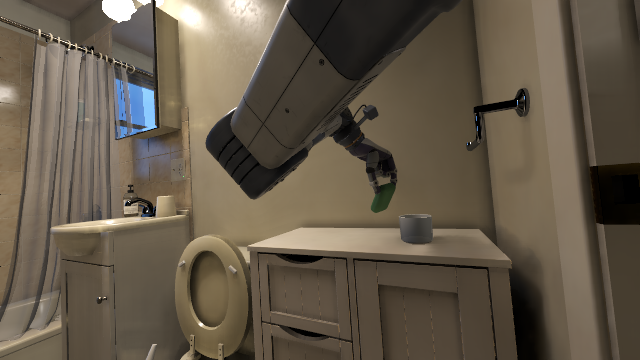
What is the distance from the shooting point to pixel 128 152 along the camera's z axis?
1.488 meters

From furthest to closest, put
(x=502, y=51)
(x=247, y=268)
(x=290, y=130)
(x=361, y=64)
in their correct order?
(x=247, y=268) → (x=502, y=51) → (x=290, y=130) → (x=361, y=64)

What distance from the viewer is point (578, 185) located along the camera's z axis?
0.254 meters

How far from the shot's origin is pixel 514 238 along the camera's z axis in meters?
0.516

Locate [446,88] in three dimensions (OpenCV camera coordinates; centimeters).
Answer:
(39.3, -28.5, 72.8)

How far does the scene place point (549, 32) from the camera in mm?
282

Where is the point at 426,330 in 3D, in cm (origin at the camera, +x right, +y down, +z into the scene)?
(21.6, 30.5, 47.5)

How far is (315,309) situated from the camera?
1.915ft

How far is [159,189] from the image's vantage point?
52.93 inches

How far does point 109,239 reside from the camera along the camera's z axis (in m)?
0.923

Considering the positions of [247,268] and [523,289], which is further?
[247,268]

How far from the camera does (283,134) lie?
0.690 feet

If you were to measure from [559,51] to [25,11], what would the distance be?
2.970 meters

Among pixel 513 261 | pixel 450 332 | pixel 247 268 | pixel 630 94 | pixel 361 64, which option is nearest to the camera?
pixel 361 64

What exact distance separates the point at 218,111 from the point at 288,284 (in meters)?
0.917

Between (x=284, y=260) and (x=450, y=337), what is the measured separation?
15.55 inches

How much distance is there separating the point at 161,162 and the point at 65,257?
23.26 inches

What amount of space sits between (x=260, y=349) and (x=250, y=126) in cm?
67.7

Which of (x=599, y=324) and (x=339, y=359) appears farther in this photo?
(x=339, y=359)

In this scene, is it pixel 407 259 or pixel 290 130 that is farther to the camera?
pixel 407 259

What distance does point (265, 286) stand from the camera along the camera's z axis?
0.643 metres

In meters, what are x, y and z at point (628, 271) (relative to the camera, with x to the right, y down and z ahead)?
(0.302, 0.090, 0.229)

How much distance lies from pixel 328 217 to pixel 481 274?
0.535 m
